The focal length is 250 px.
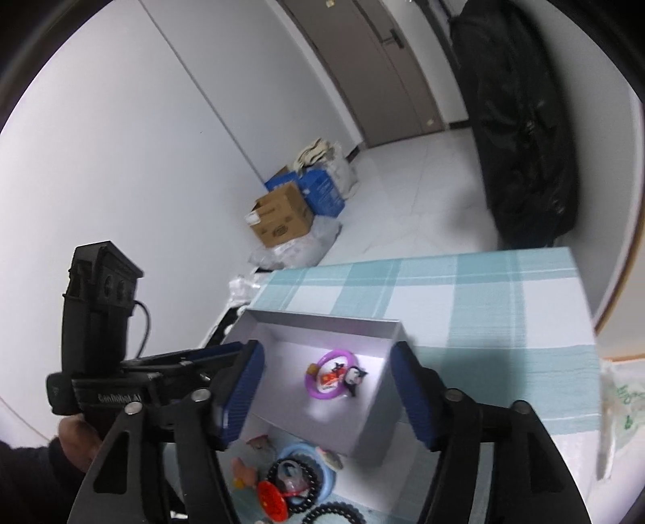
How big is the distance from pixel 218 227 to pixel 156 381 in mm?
1152

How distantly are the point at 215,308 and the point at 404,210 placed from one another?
1041mm

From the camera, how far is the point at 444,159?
4.619 ft

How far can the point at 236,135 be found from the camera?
1162 mm

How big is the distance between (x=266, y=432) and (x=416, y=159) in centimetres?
184.8

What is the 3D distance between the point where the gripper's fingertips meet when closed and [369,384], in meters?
0.098

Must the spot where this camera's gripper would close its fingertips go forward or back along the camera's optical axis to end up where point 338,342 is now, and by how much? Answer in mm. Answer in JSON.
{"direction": "forward", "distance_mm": 100}

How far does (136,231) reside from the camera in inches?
30.79

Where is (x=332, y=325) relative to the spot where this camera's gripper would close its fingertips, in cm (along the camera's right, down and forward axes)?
(0.2, 0.2, 8.0)

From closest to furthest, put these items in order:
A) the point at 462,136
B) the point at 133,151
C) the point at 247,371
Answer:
the point at 247,371 → the point at 133,151 → the point at 462,136

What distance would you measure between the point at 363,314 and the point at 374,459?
6.30 inches

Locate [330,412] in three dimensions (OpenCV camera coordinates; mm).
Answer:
(2, 117, 198)

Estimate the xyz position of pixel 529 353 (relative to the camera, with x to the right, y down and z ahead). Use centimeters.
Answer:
(16.1, 5.9, 14.4)

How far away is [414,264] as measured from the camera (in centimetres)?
28.7

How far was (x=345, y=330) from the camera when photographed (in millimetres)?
206

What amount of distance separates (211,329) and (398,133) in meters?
2.283

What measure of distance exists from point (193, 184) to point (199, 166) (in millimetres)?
107

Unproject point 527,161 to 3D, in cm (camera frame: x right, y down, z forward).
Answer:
(27.4, -16.4, 23.1)

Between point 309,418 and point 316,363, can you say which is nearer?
point 309,418

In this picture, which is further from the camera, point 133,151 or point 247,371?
point 133,151

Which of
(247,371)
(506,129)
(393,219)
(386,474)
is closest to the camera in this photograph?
(247,371)

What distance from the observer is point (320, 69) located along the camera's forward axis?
1734mm

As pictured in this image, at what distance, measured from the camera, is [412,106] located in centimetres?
176.6

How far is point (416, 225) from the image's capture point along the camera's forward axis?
1046 millimetres

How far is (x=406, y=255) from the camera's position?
939 mm

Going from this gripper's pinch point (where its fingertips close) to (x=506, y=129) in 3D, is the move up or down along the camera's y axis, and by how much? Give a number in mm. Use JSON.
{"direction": "up", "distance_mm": 237}

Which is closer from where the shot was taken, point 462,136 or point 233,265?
point 233,265
